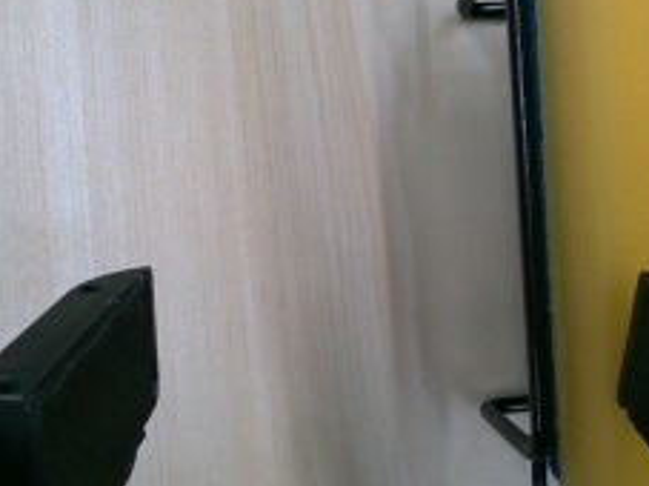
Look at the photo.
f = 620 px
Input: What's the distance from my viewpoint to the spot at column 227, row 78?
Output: I'd estimate 16.6 centimetres.
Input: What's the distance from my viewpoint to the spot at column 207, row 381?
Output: I'd estimate 16.5 centimetres.
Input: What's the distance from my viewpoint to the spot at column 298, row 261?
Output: I'd estimate 16.6 centimetres.
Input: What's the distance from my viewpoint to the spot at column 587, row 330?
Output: I'd estimate 9.6 centimetres.
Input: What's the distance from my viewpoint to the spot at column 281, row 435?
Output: I'd estimate 16.6 centimetres.
